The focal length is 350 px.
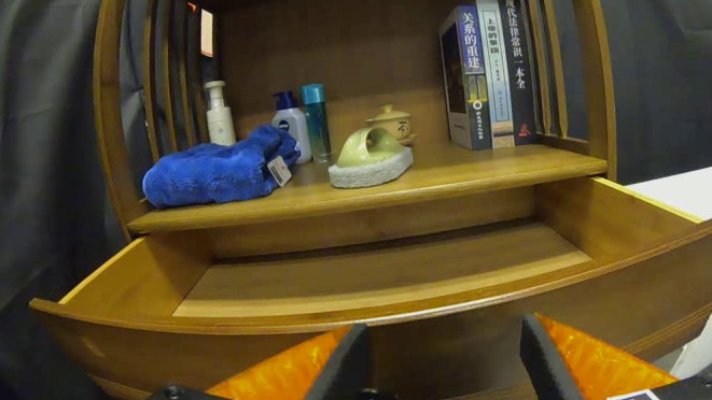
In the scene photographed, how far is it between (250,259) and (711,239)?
517 millimetres

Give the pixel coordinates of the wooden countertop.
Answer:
(493, 167)

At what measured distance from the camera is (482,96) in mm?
453

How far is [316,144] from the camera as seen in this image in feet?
1.965

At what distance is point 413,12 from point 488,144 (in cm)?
35.2

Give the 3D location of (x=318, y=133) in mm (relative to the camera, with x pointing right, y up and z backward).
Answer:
(-67, 127, -591)

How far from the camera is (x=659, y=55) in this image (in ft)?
2.508

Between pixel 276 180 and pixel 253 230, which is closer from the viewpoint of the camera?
pixel 276 180

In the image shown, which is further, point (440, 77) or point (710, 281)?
point (440, 77)

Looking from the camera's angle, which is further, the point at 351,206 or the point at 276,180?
the point at 276,180

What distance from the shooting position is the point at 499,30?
1.367ft

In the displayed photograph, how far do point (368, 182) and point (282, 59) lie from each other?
1.404 feet

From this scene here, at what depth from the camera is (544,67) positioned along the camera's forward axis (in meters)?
0.407

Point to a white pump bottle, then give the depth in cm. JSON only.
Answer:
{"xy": [219, 114], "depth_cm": 56.5}

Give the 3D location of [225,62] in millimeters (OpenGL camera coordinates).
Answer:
(-279, 305, -630)

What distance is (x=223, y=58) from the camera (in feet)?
2.058

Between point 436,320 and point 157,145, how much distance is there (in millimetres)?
447

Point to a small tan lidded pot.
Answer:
[392,122]

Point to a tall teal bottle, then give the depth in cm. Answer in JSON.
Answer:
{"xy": [316, 119], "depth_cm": 57.9}

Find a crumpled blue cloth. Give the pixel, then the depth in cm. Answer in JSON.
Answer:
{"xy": [219, 172], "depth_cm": 36.4}

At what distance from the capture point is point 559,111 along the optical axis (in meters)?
0.380

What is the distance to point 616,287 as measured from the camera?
131 mm
